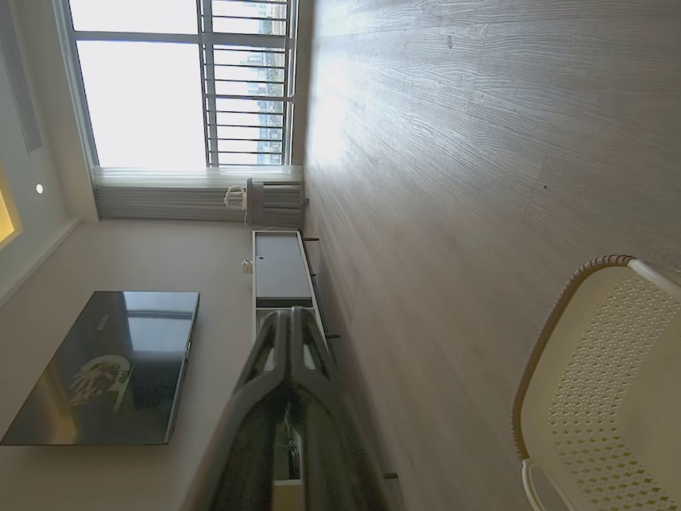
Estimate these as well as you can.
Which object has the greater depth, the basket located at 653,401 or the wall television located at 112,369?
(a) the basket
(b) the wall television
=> b
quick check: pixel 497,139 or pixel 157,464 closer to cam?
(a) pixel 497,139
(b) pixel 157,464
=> a
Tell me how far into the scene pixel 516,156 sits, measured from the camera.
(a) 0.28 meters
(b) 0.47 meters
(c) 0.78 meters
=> c
